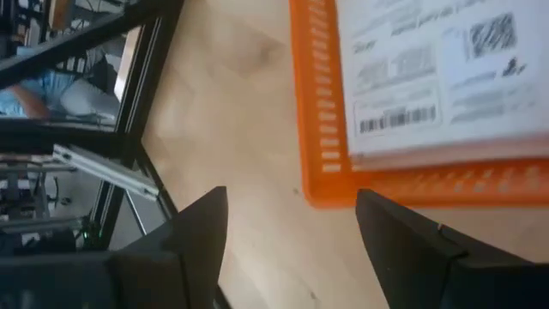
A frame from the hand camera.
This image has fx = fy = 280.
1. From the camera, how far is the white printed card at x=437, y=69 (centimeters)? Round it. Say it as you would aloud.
twelve centimetres
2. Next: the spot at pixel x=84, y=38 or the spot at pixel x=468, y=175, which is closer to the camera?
the spot at pixel x=468, y=175
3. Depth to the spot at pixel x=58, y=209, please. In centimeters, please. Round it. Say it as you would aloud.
three hundred seventy-two centimetres
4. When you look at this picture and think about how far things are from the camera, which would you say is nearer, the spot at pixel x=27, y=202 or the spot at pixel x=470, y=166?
the spot at pixel x=470, y=166
